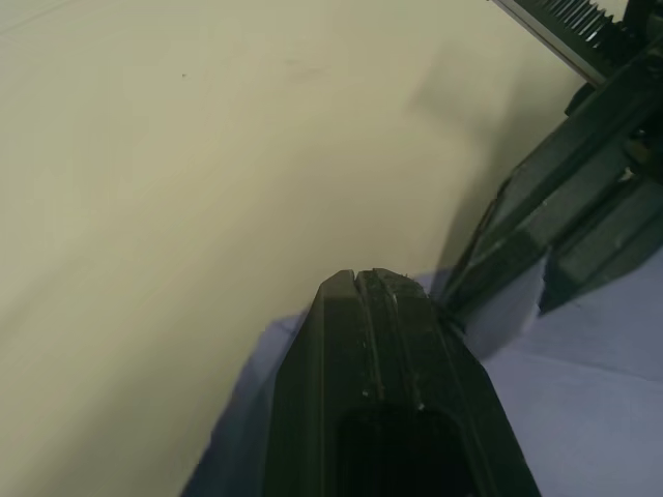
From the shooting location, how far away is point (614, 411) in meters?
0.095

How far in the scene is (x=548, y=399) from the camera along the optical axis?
9.5 cm

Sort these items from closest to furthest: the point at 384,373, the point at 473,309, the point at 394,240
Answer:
the point at 384,373 < the point at 473,309 < the point at 394,240

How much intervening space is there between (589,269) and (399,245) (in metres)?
0.057

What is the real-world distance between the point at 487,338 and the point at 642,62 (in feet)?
0.222

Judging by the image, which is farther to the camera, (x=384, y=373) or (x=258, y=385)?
(x=258, y=385)

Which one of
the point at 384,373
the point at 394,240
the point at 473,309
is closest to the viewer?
the point at 384,373

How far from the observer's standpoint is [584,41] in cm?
10.3

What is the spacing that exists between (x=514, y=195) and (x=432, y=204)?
5.4 centimetres

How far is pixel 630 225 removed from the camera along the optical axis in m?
0.076

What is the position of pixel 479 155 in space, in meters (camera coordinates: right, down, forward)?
(0.053, -0.033, 0.147)

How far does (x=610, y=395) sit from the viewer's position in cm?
9.7

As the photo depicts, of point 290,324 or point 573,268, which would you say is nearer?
point 573,268

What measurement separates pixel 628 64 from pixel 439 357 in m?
0.078

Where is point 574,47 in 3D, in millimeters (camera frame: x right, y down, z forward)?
(63, -52, 104)

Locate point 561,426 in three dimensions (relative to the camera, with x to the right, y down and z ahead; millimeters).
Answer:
(53, 41, 93)

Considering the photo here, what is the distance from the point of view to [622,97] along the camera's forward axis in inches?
3.27

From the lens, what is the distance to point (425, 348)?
6.3 cm

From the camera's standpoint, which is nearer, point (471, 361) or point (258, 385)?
point (471, 361)

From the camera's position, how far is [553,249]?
77mm

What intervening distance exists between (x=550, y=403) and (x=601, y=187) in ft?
0.167

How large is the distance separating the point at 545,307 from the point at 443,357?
3.0 centimetres

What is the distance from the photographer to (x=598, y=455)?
0.090m
